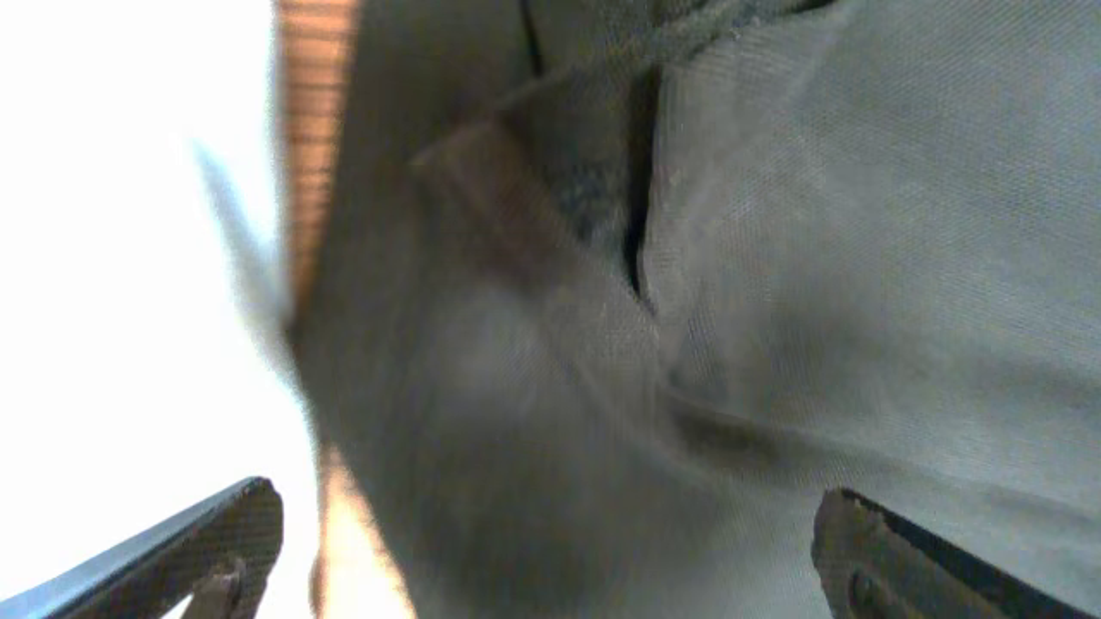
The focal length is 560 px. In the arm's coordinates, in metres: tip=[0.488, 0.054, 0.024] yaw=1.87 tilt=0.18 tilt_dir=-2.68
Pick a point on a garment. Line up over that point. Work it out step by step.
Garment: pixel (602, 401)
Going straight down, the gripper lands at: (552, 429)
Gap right in the picture ≈ 0.010 m
Gap up in the picture ≈ 0.006 m
Picture right, in the arm's axes = (cos(yaw), sin(yaw)) = (cos(1.87), sin(1.87)) = (-0.295, 0.956)
Picture up, in the arm's axes = (-sin(yaw), cos(yaw)) = (-0.956, -0.295)
Move = gap right × picture right + gap up × picture up = 0.010 × (-0.295, 0.956) + 0.006 × (-0.956, -0.295) = (-0.009, 0.008) m
Target = tip + move = (0.488, 0.054) + (-0.009, 0.008) = (0.479, 0.062) m
Distance to move = √((-0.009)² + 0.008²) = 0.012 m
Lined up before the move (within 0.02 m)? 0.012 < 0.02, so yes
